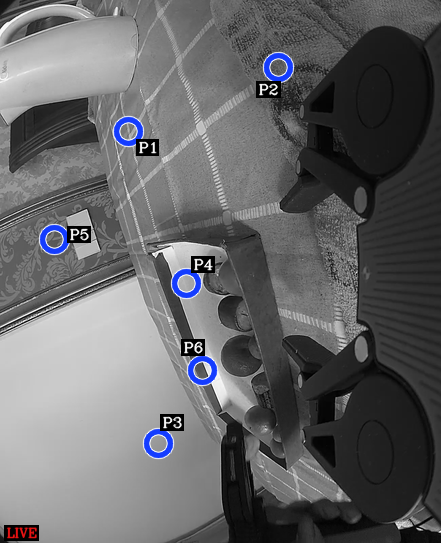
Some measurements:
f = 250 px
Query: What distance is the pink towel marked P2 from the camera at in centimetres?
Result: About 10.2 centimetres
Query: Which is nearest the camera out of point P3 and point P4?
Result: Point P4
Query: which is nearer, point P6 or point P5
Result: Point P6
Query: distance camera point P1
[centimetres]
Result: About 34.2 centimetres
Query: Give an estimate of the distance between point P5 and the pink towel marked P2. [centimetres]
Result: About 87.0 centimetres
